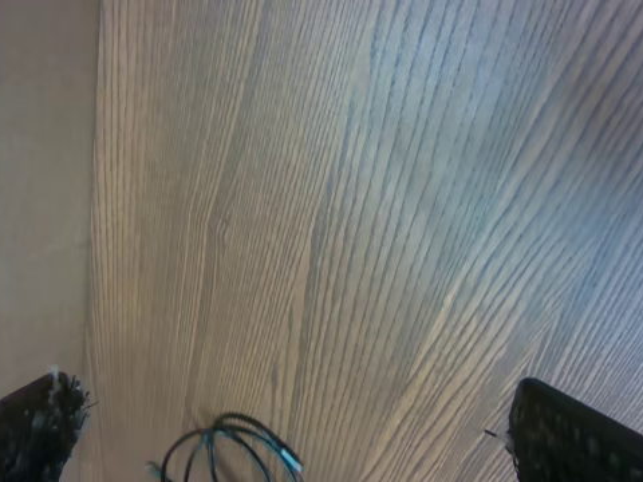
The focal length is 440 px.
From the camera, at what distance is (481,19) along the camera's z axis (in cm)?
27.9

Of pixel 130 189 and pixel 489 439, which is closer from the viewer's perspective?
pixel 489 439

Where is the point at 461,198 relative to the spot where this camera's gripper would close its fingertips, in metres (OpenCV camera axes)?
(0.105, -0.065, 0.222)

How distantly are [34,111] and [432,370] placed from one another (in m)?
0.41

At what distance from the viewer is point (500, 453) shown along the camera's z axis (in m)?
0.37

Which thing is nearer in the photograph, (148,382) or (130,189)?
(130,189)

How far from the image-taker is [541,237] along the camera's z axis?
30.5cm

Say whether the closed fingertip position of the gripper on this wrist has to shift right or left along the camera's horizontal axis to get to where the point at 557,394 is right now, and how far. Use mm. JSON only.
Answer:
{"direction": "right", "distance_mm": 50}

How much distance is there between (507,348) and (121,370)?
449 millimetres

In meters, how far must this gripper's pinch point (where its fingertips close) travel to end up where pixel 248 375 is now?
0.38

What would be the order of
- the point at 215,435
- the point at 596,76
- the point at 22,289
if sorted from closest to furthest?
1. the point at 596,76
2. the point at 22,289
3. the point at 215,435

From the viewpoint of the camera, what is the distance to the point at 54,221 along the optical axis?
1.441 ft

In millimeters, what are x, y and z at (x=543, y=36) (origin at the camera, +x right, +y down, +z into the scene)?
(135, -125, 270)

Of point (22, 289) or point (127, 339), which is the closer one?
point (22, 289)

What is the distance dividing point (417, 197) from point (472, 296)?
87 mm

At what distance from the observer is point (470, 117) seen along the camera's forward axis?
11.75 inches

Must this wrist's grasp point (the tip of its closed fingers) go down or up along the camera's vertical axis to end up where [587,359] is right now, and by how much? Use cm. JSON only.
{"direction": "down", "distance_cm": 5.0}

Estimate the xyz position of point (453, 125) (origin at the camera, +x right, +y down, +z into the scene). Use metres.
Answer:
(0.091, -0.080, 0.304)

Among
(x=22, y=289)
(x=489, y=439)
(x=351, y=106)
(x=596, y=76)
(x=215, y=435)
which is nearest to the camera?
(x=596, y=76)

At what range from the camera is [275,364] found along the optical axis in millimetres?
433

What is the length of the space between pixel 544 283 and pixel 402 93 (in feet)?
0.55

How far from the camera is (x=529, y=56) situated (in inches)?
10.83

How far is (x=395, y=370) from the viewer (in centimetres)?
38.2

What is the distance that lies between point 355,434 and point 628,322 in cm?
25.0

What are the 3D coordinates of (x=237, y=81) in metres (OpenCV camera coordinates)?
(-0.070, -0.133, 0.356)

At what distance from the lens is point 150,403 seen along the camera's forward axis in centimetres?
53.3

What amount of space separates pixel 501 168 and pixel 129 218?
0.36 meters
